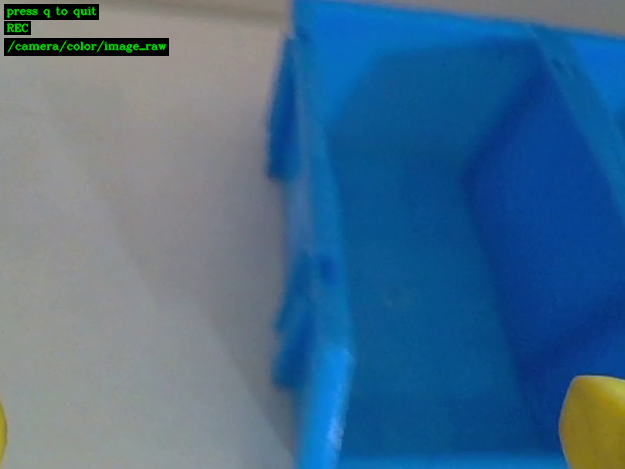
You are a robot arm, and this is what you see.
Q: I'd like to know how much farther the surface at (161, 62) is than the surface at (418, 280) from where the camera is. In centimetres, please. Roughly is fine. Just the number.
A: 6
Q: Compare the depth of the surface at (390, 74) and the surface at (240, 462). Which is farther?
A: surface at (390, 74)
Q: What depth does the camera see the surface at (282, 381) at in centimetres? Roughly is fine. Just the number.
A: 29
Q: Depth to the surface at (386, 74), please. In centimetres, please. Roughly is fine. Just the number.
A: 33
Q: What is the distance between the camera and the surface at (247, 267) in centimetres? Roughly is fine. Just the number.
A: 33
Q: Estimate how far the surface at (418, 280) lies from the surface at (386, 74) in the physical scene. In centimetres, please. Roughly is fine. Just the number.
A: 12
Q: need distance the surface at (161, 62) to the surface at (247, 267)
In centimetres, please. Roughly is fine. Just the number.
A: 18
